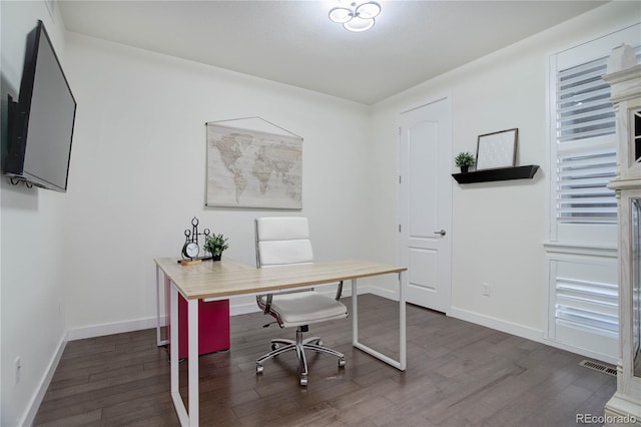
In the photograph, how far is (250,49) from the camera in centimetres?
321

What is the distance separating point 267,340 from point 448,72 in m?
3.55

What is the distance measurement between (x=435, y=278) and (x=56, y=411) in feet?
11.8

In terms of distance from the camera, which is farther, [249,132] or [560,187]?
[249,132]

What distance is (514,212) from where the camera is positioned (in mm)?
3109

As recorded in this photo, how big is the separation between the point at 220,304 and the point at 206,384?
676 mm

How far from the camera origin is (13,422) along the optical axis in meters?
1.50

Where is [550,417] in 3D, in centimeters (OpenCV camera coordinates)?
(131, 116, 180)

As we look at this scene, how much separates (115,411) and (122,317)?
1.47 m

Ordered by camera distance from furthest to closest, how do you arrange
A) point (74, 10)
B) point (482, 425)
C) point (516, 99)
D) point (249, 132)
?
1. point (249, 132)
2. point (516, 99)
3. point (74, 10)
4. point (482, 425)

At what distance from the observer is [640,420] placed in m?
1.56

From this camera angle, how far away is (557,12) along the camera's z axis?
2609 mm

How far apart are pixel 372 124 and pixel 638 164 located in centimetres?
355

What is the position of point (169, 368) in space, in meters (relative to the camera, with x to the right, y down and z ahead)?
(-1.14, 1.17, 2.39)

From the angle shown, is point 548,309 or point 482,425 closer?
point 482,425

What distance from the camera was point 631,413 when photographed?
1.57m

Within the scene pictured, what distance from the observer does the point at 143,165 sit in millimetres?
3211

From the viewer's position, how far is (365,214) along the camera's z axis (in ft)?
15.9

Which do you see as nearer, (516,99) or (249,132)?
(516,99)

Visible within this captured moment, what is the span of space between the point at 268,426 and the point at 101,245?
2.39 meters

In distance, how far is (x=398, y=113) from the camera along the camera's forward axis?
4414 mm

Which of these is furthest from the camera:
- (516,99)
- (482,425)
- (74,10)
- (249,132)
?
(249,132)

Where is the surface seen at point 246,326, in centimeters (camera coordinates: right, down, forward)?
(-77, 118, 331)
